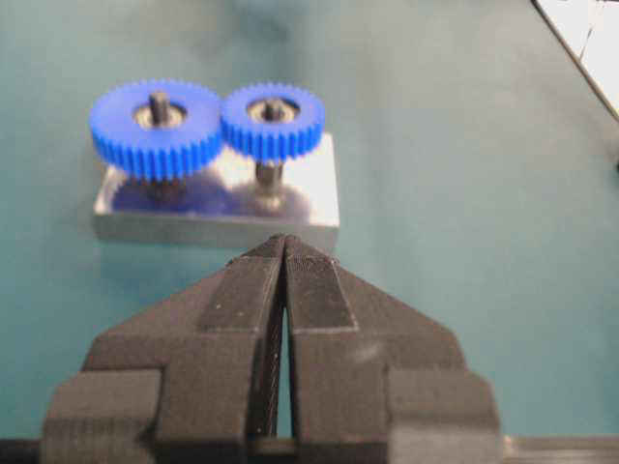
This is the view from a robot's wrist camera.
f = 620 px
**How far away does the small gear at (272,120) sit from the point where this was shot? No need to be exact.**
The small gear at (272,120) sits about 379mm away.

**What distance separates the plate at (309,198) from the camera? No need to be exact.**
Roughly 403mm.

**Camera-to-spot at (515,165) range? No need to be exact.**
Around 489mm.

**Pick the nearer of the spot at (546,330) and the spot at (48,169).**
Should be the spot at (546,330).

